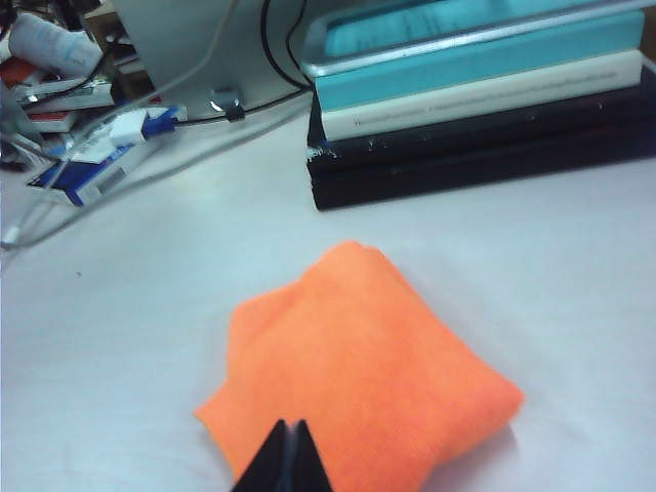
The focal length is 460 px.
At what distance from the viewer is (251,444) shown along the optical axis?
24.3 centimetres

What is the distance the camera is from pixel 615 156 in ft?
1.219

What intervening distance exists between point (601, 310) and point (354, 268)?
0.151 metres

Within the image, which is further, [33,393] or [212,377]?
[33,393]

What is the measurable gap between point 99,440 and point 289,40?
0.469 meters

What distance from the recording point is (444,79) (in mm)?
381

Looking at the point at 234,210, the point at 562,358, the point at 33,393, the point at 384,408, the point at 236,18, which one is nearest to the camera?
the point at 384,408

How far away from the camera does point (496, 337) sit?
0.930 feet

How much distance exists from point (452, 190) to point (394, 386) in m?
0.223

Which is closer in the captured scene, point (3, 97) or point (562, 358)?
point (562, 358)

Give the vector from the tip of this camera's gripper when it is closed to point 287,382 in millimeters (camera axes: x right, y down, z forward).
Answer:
(-16, 37, 154)

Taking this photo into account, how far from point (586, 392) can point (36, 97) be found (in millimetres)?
762

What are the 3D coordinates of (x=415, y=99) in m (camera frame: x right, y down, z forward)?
(0.068, -0.120, 0.386)

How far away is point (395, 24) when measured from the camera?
0.440 meters

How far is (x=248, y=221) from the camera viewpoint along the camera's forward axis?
0.431 meters

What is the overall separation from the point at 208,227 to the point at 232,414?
21.9 centimetres

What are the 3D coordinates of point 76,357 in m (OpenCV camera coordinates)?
(-0.193, 0.085, 0.351)

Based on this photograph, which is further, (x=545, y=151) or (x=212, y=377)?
(x=545, y=151)

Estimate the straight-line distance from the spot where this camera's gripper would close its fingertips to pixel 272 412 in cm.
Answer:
16.0

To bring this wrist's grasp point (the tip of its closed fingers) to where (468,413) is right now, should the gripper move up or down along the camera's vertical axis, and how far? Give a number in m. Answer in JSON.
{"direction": "down", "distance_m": 0.040}

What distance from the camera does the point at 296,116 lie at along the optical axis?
0.569 metres

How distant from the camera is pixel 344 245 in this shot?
0.293 meters

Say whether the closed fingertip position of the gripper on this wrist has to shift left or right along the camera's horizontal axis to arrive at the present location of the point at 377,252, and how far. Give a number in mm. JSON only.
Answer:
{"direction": "right", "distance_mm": 36}

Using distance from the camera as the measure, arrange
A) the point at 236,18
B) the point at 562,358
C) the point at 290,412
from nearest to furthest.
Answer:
the point at 290,412, the point at 562,358, the point at 236,18

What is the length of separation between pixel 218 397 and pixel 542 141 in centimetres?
30.6

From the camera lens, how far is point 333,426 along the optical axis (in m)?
0.217

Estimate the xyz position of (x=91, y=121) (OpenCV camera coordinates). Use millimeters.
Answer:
(-355, -180, 687)
